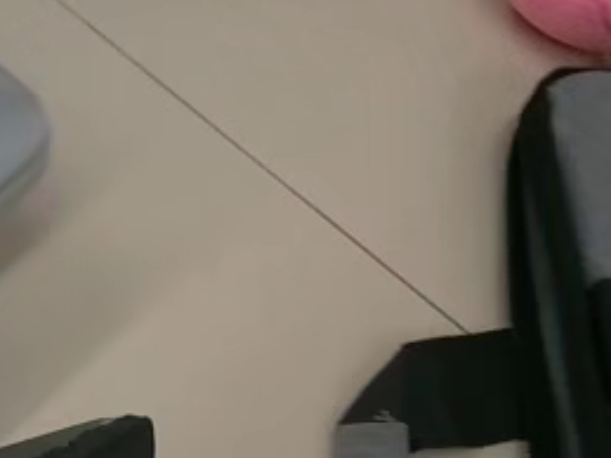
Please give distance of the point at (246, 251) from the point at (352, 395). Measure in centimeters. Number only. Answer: 5.1
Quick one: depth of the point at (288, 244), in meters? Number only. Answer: 0.269
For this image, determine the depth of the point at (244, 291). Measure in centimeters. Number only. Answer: 25.3
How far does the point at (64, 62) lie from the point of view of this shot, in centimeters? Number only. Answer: 29.2
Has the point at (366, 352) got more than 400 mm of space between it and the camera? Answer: No
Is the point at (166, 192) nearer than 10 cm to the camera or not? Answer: No
